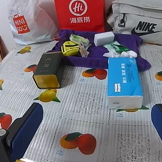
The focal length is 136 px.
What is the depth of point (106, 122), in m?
0.316
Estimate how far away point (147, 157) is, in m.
0.233
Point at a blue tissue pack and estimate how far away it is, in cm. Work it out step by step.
Location: (124, 83)
Endpoints: (107, 81), (140, 81)
Size in pixels = 140 - 107 = 33 px
True size ≈ 8.6 cm
Distance from the camera = focal length * true size / size in pixels = 136 * 8.6 / 33 = 35.4 cm
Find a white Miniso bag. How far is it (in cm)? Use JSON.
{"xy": [24, 15], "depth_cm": 52.5}
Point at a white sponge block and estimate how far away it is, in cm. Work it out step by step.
Location: (104, 38)
Endpoints: (94, 40), (114, 37)
Size in pixels = sqrt((114 - 94)^2 + (40 - 37)^2) = 20 px
True size ≈ 8.9 cm
Distance from the camera = focal length * true size / size in pixels = 136 * 8.9 / 20 = 60.5 cm
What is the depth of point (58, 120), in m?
0.323
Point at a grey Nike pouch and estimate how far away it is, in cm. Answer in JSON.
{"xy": [145, 23], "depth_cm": 55.8}
